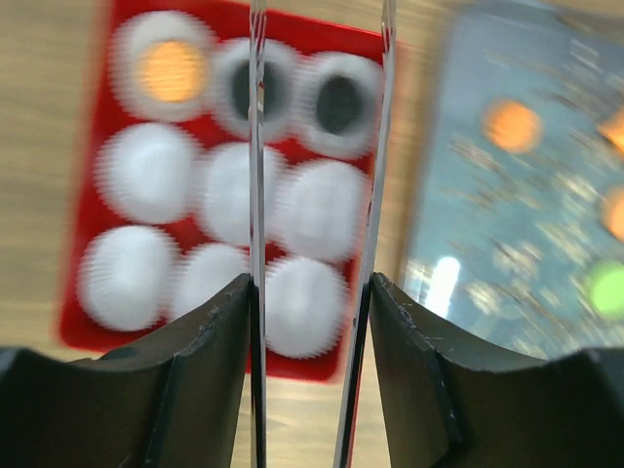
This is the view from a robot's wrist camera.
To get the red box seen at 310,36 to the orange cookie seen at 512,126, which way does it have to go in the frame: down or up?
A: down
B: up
A
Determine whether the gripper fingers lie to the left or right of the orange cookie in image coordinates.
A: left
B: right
A
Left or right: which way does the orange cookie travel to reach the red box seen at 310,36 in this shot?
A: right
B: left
B
